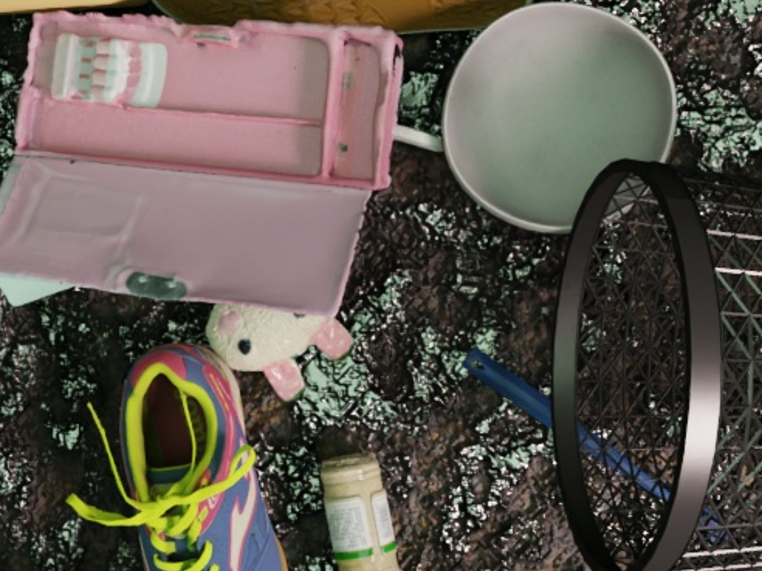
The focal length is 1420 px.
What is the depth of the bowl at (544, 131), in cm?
83.9
